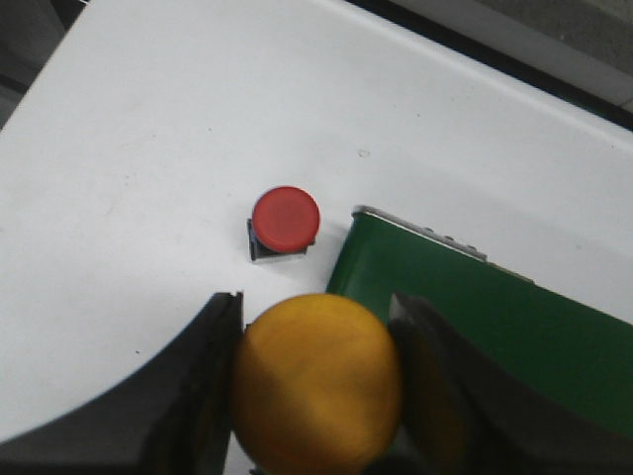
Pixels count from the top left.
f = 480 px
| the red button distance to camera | 27.2 centimeters. |
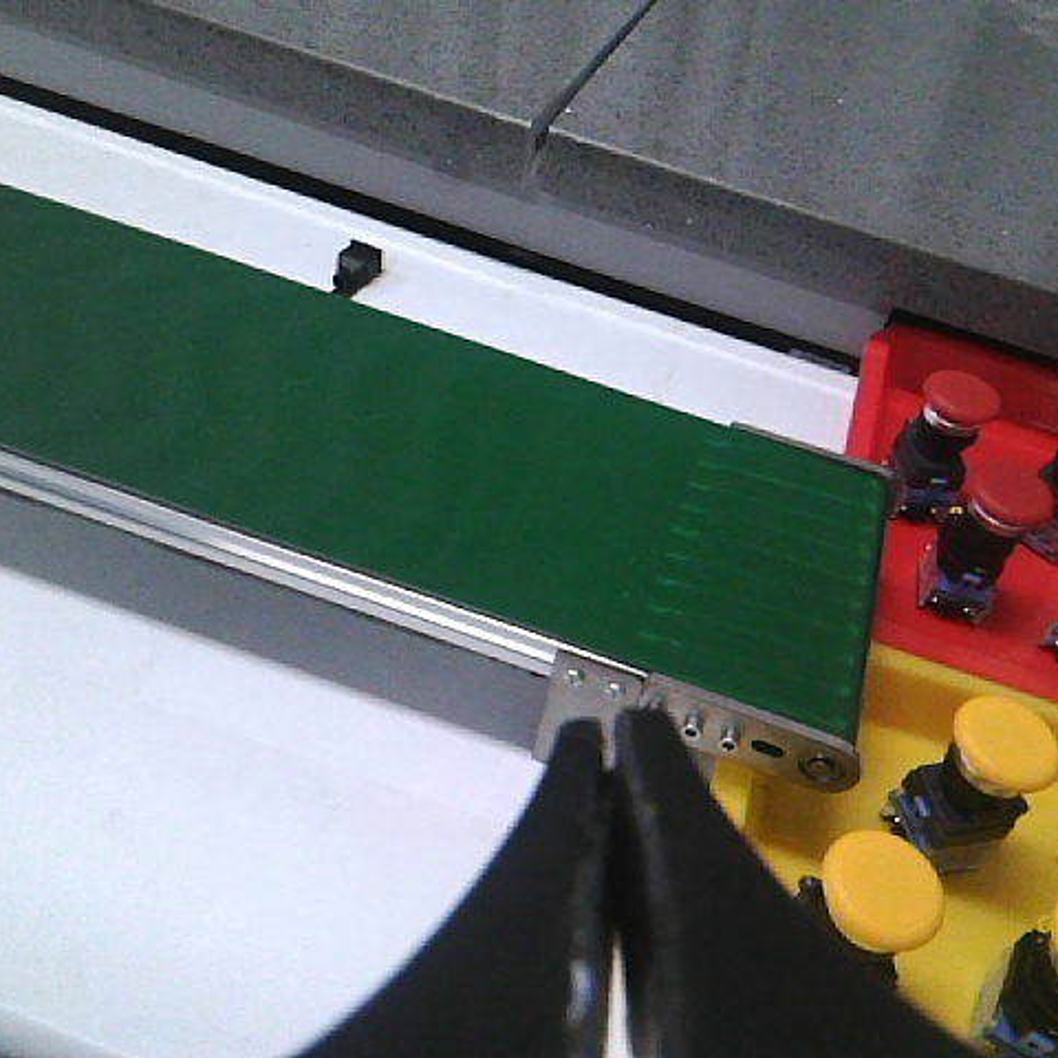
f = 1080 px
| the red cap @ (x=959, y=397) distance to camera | 52.5 centimeters. |
